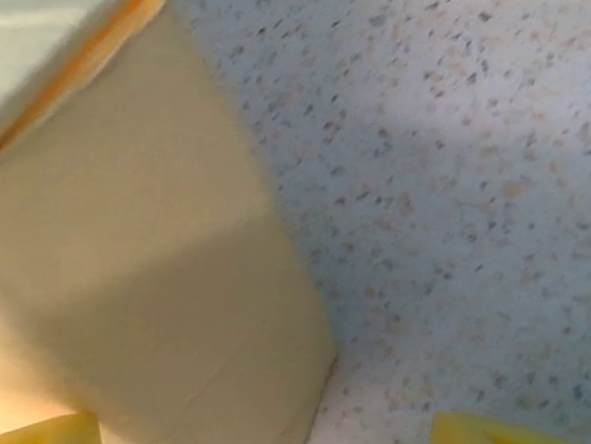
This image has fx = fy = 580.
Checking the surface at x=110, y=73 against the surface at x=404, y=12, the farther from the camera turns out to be the surface at x=404, y=12.
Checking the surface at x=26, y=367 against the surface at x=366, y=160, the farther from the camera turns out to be the surface at x=366, y=160.
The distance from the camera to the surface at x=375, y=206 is 5.8 inches.
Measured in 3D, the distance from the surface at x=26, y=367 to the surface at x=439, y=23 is 5.0 inches.
